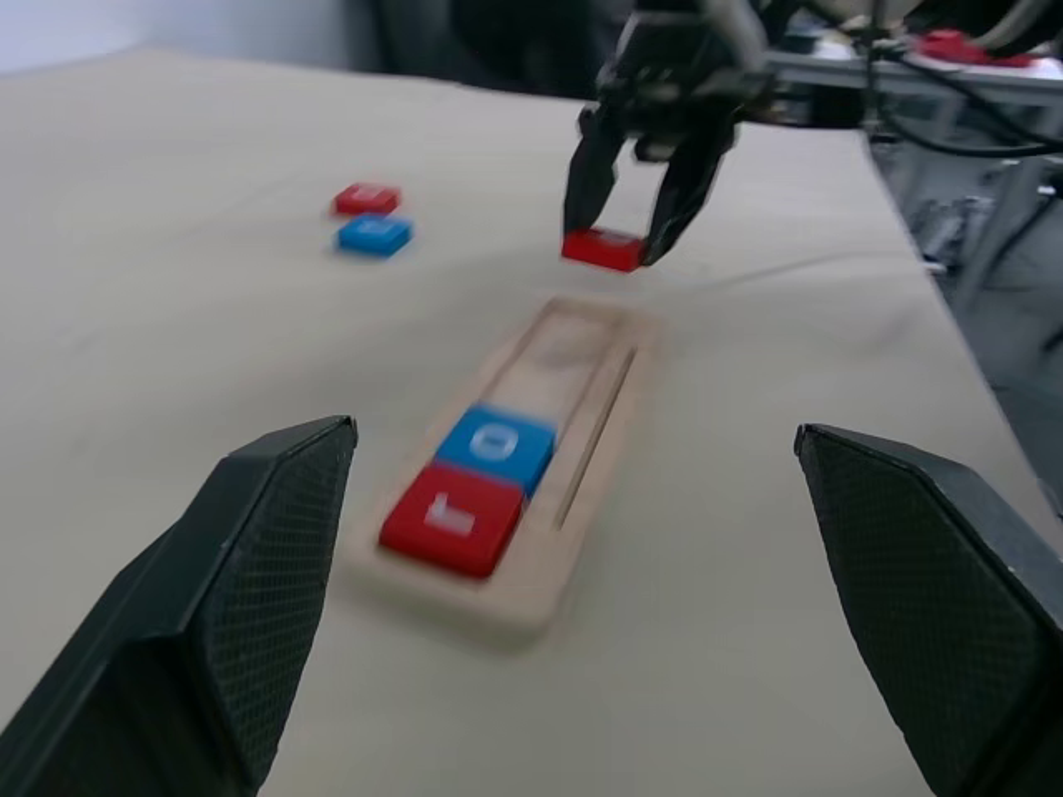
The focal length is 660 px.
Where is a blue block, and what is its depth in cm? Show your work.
Location: (500, 444)
Edge pixels: (456, 426), (547, 464)
Apparent size = sqrt((547 - 456)^2 + (464 - 426)^2) = 99 px
Real size ≈ 3.1 cm
Depth = focal length * real size / apparent size = 660 * 3.1 / 99 = 20.7 cm
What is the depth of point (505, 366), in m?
0.248
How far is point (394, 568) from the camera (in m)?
0.161
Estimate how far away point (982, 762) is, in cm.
6.2
